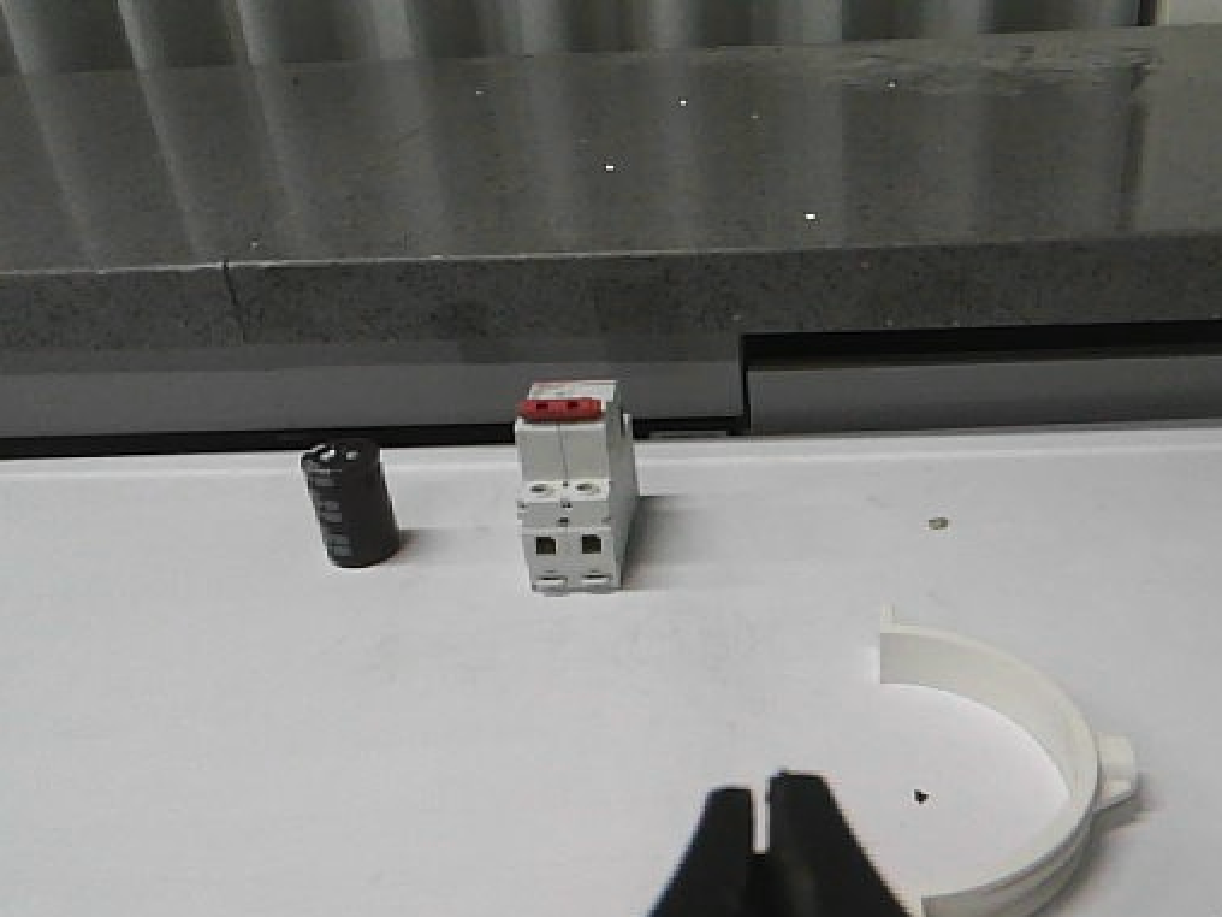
Prompt: Report the longest visible dimension of the black cylinder. [centimeters] Format: JSON
Response: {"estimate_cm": 5.1}

Prompt: distance from camera to the black cylinder, in centimeters? Format: JSON
Response: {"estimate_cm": 47.5}

